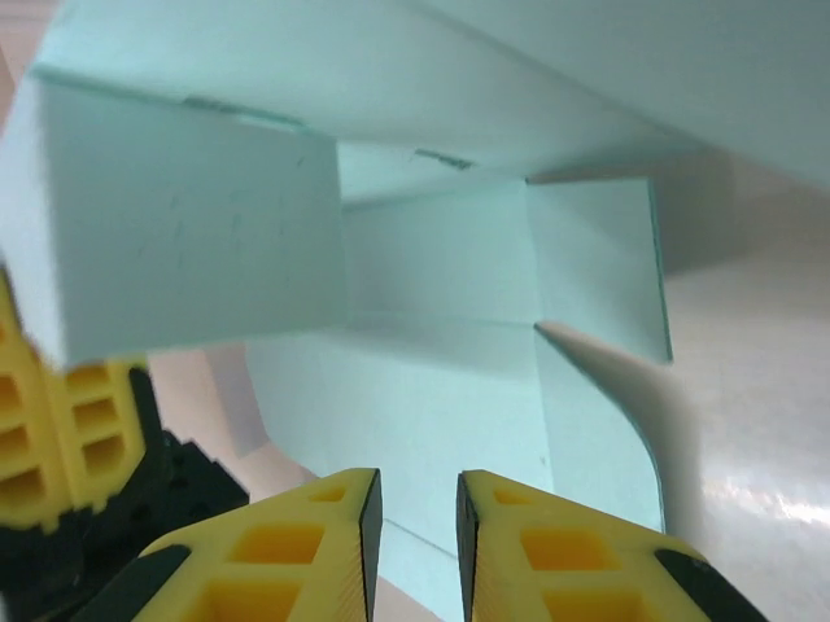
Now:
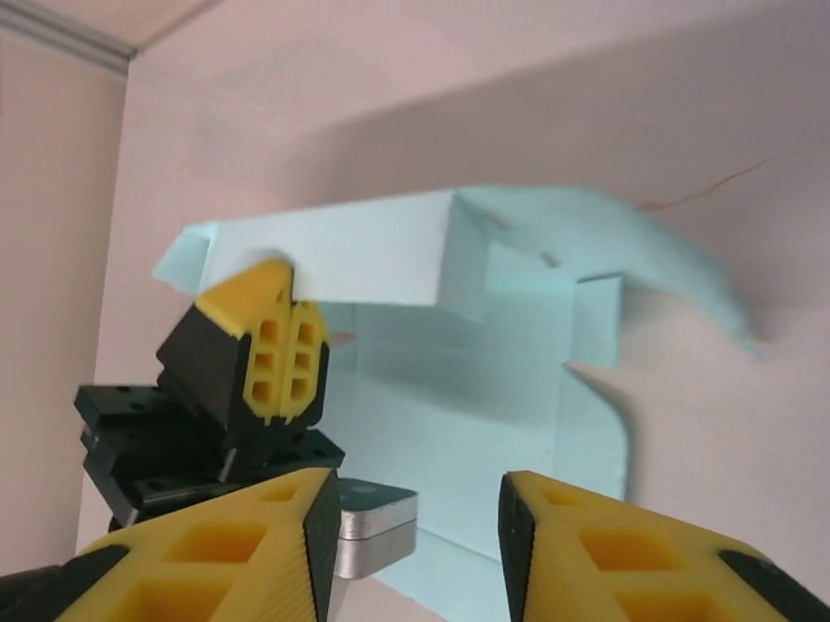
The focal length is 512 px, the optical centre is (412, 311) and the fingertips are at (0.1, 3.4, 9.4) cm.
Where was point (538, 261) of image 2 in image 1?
[431, 160]
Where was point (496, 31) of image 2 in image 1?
out of view
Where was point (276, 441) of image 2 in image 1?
[99, 533]
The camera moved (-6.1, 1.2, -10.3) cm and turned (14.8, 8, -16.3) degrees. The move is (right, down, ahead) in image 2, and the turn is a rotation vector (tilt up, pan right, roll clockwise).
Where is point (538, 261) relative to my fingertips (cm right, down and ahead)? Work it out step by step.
Same point in image 1: (431, 160)
Lens distortion: small
Corrected for the turn = (431, 160) rotated by (-14.8, -8, 16.3) degrees = (382, 296)
Shift in x = 382 − 538 = -156 px
Pixels from centre = 382 − 412 = -30 px
Depth = (focal length × move right − pixels from centre × move ahead) ÷ shift = (512 × (-6.1) − (-30) × (-10.3)) ÷ (-156) = (-3123.2 − 309) ÷ (-156) = -3432.2 ÷ (-156) = 22.0 cm
Right of the camera = (x − centre x) × depth ÷ focal length = (538 − 412) × 22.0 ÷ 512 = 5.4 cm
Down from the camera = (y − centre y) × depth ÷ focal length = (261 − 311) × 22.0 ÷ 512 = -2.1 cm
Offset = (right, down, depth) − fingertips = (5.4, -2.1, 22.0) − (0.1, 3.4, 9.4) = (5.3, -5.5, 12.6) cm
Between the fingers? no
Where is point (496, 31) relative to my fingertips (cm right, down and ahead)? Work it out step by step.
Same point in image 1: out of view, so can't triangulate
Estimated depth ≈ 27.8 cm
Right of the camera ≈ 4.6 cm
Down from the camera ≈ -15.4 cm
Offset = (right, down, depth) − fingertips = (4.6, -15.4, 27.8) − (0.1, 3.4, 9.4) = (4.5, -18.8, 18.4) cm
Between the fingers? no
